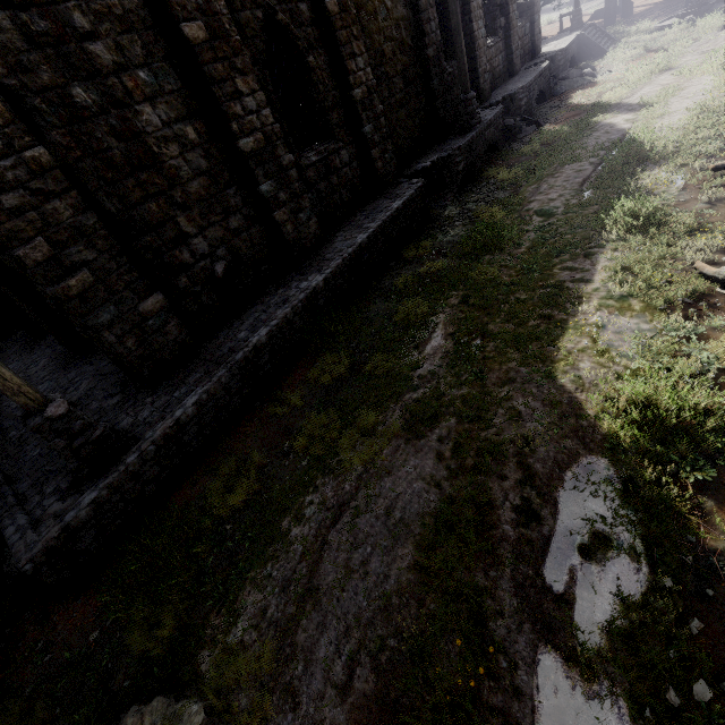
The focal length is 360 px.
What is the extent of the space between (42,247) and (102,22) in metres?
4.03

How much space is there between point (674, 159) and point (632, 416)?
9383 millimetres

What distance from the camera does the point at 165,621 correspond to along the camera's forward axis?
4250mm

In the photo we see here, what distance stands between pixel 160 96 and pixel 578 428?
9212 millimetres

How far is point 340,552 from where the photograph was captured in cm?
427

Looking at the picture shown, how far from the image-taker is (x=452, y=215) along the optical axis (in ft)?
36.8

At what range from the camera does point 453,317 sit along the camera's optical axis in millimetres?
7168

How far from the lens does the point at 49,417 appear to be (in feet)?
17.9

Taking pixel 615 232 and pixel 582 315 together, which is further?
pixel 615 232

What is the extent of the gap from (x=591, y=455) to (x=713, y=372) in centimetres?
205

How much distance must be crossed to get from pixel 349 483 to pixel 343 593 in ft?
4.38

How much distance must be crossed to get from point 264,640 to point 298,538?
106 centimetres

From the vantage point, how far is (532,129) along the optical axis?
16375 mm

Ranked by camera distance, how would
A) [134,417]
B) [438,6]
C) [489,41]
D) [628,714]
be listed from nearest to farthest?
1. [628,714]
2. [134,417]
3. [438,6]
4. [489,41]

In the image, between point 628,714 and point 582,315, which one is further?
point 582,315

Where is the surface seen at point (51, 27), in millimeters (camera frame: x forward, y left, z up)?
(5680, 4872, 5245)

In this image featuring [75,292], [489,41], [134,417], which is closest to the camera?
[75,292]

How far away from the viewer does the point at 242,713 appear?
134 inches

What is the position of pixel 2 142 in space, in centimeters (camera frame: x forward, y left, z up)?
(527, 522, 320)

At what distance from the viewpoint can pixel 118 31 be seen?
250 inches

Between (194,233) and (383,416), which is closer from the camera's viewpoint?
(383,416)

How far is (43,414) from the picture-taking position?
17.7 feet

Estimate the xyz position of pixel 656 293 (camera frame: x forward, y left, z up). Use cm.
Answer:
(585, -475, 111)
